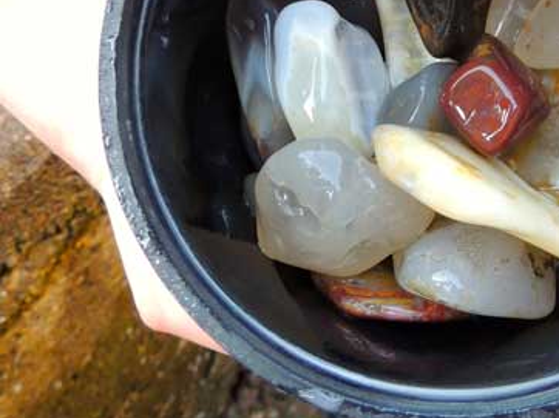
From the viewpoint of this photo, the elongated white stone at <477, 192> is 25 cm away.
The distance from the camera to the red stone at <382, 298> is 26 cm.
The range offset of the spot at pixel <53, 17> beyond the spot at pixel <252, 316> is 5 cm.
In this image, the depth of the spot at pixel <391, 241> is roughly 26 cm.
